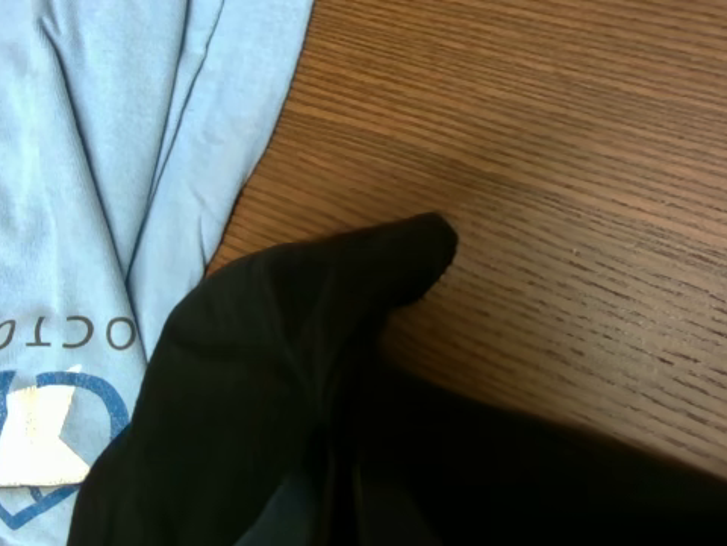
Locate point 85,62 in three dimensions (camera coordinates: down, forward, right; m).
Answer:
(-0.092, 0.209, -0.122)

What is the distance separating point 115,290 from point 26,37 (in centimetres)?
12.0

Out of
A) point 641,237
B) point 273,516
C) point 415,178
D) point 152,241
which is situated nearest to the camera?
point 273,516

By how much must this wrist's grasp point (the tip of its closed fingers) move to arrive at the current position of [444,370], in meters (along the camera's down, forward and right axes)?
(0.003, 0.091, 0.034)

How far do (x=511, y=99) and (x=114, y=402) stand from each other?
0.674 feet

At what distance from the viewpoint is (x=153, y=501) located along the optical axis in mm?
208

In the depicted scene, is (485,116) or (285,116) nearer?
(485,116)

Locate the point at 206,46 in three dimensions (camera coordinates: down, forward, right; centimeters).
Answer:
(-10.0, 21.4, -6.9)

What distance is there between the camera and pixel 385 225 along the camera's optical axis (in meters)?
0.195

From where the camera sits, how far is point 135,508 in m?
0.208

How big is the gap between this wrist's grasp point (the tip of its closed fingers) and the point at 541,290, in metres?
0.112

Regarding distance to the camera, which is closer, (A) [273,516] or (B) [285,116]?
(A) [273,516]

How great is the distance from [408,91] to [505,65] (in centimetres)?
3.7

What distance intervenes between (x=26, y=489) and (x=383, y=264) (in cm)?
17.8

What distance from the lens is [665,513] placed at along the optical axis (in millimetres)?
166

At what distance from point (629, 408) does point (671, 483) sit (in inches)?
1.05

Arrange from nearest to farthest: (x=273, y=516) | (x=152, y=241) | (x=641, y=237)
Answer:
(x=273, y=516) < (x=641, y=237) < (x=152, y=241)

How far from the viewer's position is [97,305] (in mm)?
208

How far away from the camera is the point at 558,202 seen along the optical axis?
18.0cm

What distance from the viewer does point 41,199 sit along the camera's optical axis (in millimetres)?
209

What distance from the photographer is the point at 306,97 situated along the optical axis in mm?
207

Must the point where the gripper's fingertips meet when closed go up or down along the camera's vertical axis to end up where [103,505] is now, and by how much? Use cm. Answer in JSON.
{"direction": "down", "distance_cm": 6.6}

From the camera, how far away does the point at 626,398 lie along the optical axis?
0.171 meters

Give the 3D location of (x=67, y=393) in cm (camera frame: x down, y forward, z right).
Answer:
(5.2, 20.6, -12.8)

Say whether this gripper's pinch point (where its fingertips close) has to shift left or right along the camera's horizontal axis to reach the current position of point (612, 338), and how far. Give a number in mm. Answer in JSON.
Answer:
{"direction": "right", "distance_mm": 91}

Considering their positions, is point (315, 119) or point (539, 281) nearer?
point (539, 281)

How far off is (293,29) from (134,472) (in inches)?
7.94
